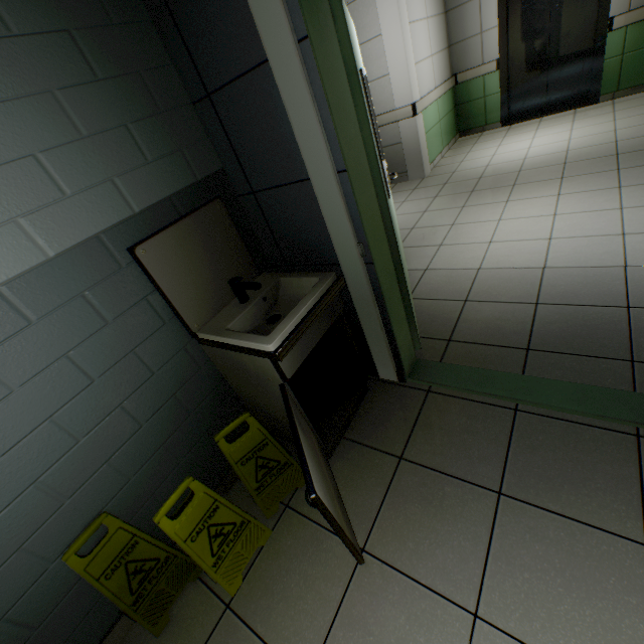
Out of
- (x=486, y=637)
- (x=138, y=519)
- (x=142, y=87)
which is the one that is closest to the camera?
(x=486, y=637)

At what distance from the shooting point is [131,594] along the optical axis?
1.50 m

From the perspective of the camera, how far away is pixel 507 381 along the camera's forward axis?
195 centimetres

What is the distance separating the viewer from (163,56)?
5.06 ft

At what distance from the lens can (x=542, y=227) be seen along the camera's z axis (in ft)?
10.4

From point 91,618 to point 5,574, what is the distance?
0.50 m

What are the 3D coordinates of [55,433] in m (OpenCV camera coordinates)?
(-1.10, 0.46, 1.33)

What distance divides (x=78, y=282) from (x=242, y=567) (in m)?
1.55

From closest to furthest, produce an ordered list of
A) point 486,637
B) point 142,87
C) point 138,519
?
point 486,637 → point 142,87 → point 138,519

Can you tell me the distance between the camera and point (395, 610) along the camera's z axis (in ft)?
4.39

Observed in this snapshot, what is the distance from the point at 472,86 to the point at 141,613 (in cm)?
857

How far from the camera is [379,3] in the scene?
4438 mm

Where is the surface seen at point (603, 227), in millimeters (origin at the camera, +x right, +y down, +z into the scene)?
(2489, -833, 2850)

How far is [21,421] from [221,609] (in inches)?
49.2

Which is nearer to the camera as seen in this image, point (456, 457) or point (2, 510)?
point (2, 510)

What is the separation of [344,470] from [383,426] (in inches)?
14.4

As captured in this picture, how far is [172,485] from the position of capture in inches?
69.4

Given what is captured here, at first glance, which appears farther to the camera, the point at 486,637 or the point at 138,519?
the point at 138,519

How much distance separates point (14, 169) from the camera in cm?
117

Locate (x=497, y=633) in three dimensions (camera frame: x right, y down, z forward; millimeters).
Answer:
(650, 1152, 1191)

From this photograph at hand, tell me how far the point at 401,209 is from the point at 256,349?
4.09 meters

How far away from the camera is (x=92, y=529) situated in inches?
56.7
